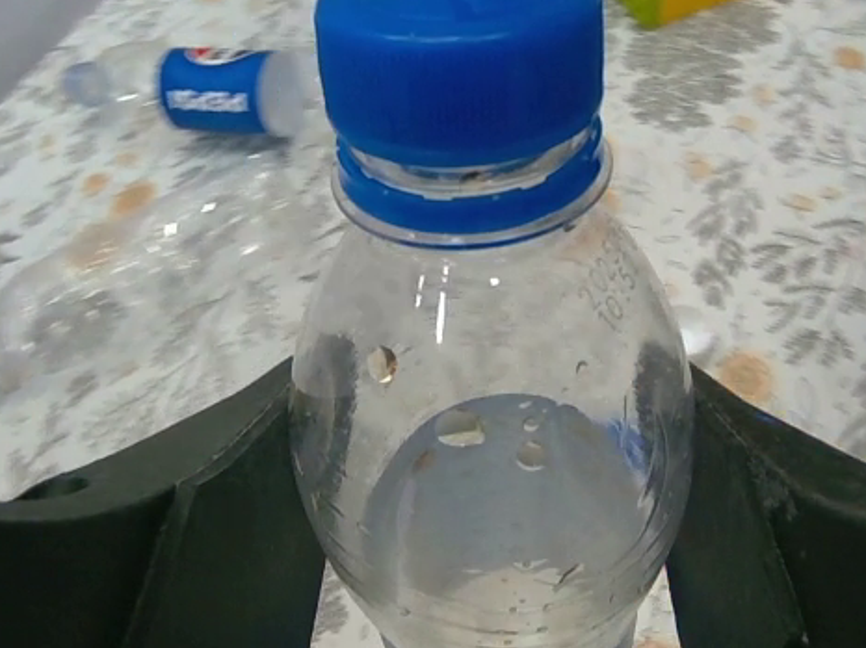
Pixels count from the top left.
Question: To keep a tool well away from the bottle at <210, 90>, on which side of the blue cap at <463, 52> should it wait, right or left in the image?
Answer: Right

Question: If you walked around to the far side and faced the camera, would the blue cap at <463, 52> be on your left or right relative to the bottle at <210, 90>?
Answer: Left

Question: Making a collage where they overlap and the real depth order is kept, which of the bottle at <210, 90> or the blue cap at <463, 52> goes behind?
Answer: The bottle

